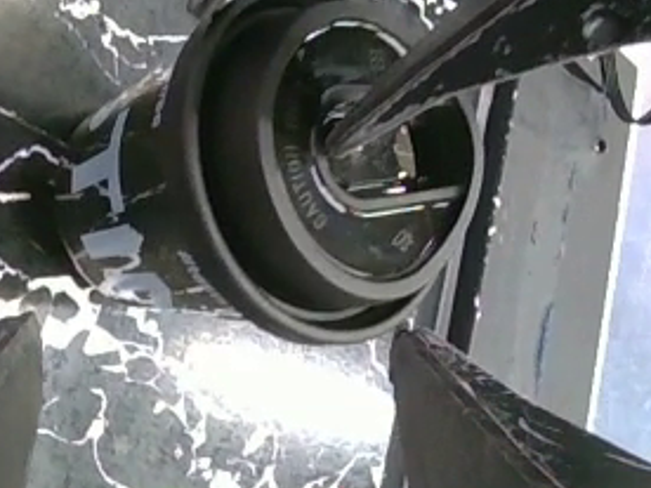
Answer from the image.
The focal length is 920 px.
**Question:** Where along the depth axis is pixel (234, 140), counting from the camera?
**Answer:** 19.0 centimeters.

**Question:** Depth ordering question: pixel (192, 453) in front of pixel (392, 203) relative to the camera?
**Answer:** No.

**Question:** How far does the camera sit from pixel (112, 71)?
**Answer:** 29.0 centimeters.

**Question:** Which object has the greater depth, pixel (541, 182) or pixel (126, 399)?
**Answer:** Pixel (541, 182).

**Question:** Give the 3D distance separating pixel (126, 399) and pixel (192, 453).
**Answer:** 3.5 centimeters.

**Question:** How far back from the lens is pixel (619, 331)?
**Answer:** 55.0 centimeters.

